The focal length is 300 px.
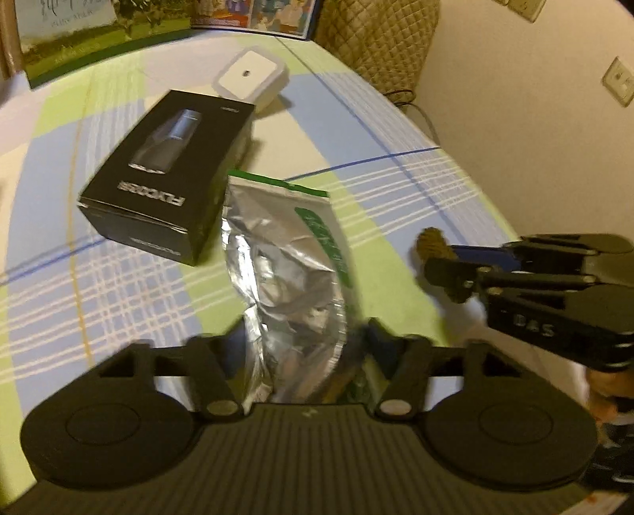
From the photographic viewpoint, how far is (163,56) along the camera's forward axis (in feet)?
1.03

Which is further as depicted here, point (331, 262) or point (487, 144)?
point (487, 144)

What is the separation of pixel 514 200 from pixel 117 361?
2.853ft

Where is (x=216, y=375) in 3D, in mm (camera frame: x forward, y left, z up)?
(73, 26, -34)

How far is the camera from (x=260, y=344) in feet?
0.42

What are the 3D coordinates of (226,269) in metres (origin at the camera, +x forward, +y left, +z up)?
(0.183, 0.053, -0.012)

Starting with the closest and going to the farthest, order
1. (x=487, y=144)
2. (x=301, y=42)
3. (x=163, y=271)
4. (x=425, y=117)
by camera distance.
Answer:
(x=163, y=271) → (x=301, y=42) → (x=487, y=144) → (x=425, y=117)

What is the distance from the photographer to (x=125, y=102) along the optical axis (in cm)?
24.8

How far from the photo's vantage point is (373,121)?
314 mm

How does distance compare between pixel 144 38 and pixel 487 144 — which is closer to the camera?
pixel 144 38

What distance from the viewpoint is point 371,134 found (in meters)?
0.30

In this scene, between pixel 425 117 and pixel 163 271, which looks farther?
pixel 425 117

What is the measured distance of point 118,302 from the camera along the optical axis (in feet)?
0.50

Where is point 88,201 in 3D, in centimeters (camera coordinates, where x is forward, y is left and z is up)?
(13.7, 13.0, 2.9)

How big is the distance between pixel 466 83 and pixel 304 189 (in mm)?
761

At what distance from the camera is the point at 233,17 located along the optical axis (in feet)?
1.22

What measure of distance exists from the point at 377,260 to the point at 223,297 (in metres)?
0.11

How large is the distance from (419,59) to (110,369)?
0.94 metres

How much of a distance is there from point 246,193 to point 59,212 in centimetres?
16.1

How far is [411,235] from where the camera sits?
0.23 m

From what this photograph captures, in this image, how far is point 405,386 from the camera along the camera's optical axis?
0.07 metres

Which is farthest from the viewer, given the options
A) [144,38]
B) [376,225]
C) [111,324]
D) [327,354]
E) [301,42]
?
[301,42]

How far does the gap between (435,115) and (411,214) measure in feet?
2.33
